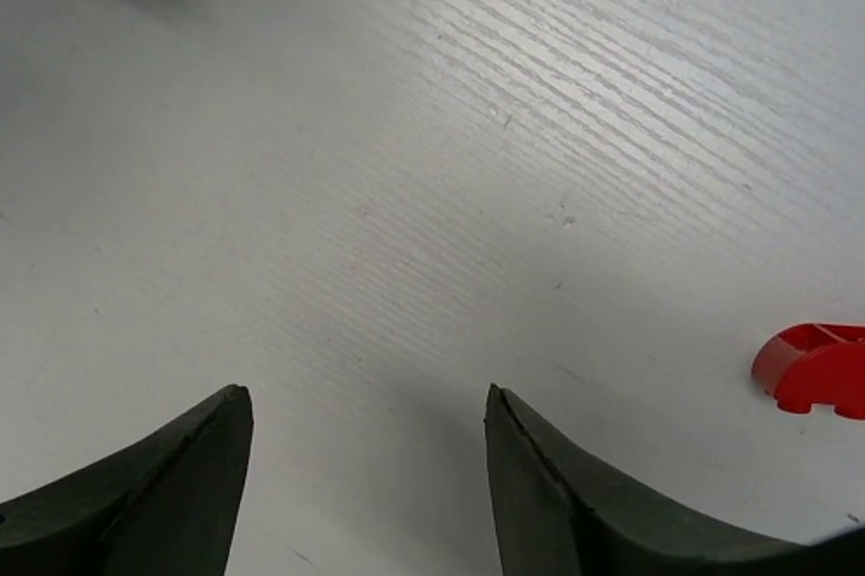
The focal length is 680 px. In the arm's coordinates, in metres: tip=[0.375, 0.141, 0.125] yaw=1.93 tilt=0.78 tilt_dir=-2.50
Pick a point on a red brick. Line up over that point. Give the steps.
Red brick: pixel (853, 373)
Where the gripper would land: (458, 331)
Offset right in the picture ≈ 0.122 m
Offset up in the picture ≈ -0.002 m
Picture right, in the arm's axes = (cos(yaw), sin(yaw)) = (cos(1.93), sin(1.93)) = (-0.352, 0.936)
Picture up, in the arm's axes = (-sin(yaw), cos(yaw)) = (-0.936, -0.352)
Move = offset right × picture right + offset up × picture up = 0.122 × (-0.352, 0.936) + (-0.002) × (-0.936, -0.352) = (-0.041, 0.115) m
Goal = tip + move = (0.375, 0.141) + (-0.041, 0.115) = (0.334, 0.256) m
Length of the move = √((-0.041)² + 0.115²) = 0.122 m
Lined up already (within 0.02 m)? 0.122 ≥ 0.02, so no
